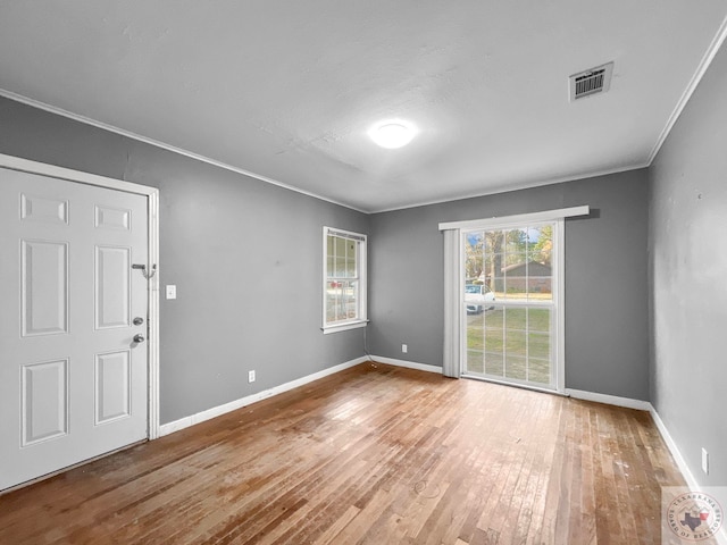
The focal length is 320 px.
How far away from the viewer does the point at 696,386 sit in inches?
77.2

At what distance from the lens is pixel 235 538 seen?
1.66 m

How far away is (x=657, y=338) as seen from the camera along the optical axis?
2943mm

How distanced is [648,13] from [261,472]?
3.29 m

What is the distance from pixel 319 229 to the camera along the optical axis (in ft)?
14.5

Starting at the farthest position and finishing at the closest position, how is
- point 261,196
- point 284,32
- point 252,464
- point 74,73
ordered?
point 261,196 > point 252,464 > point 74,73 > point 284,32

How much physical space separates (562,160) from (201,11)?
3172 millimetres

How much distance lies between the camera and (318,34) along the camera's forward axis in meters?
1.53

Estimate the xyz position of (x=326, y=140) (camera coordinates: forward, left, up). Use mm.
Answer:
(2695, 310, 1113)

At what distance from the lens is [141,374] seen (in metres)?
2.63

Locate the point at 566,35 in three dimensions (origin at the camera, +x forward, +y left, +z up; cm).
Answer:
(152, -96, 112)

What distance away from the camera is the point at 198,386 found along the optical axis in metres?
3.01

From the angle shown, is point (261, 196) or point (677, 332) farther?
point (261, 196)

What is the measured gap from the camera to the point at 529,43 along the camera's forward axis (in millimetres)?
1578

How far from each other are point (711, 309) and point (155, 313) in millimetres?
3785

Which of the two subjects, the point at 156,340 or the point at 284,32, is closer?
the point at 284,32

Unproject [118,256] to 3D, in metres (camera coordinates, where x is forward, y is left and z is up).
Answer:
(2.52, 1.92, 0.13)

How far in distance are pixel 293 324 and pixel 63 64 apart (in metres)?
2.98

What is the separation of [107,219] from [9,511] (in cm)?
189

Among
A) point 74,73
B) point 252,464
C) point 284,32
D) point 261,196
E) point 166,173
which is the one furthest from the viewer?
point 261,196

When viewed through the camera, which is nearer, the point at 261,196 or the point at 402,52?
the point at 402,52

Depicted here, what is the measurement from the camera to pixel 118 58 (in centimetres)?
170

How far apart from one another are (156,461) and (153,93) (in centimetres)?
256
